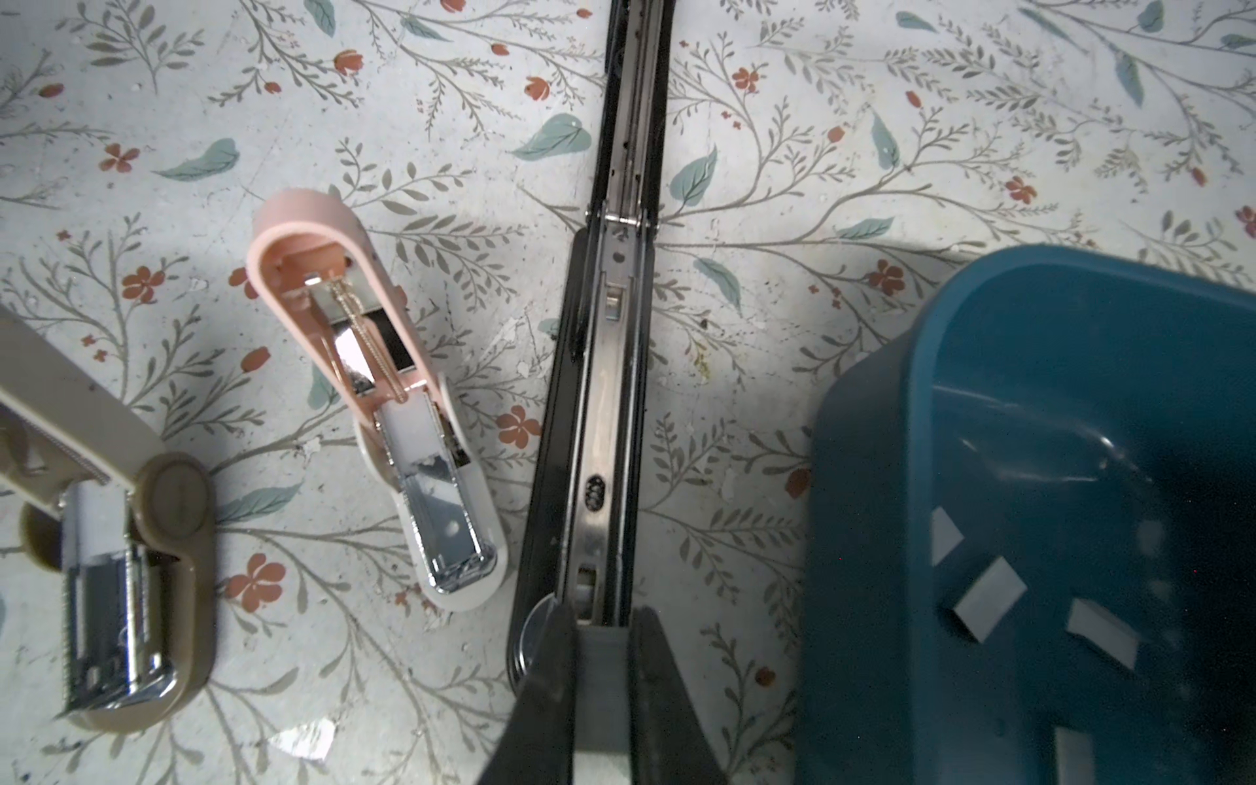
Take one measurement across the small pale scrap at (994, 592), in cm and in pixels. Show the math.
Physical size ≈ 2.6 cm
Edges: (966, 627), (1013, 570)
Size in the image = √((1013 - 966)² + (627 - 570)²) = 74 px
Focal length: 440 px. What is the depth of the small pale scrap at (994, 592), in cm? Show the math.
Depth = focal length · physical size / size in the image = 440 · 2.6 / 74 = 15.5 cm
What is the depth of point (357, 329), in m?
0.114
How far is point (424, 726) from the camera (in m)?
0.129
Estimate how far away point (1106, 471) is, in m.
0.170
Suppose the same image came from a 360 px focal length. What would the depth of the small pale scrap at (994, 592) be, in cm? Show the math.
Depth = focal length · physical size / size in the image = 360 · 2.6 / 74 = 12.6 cm
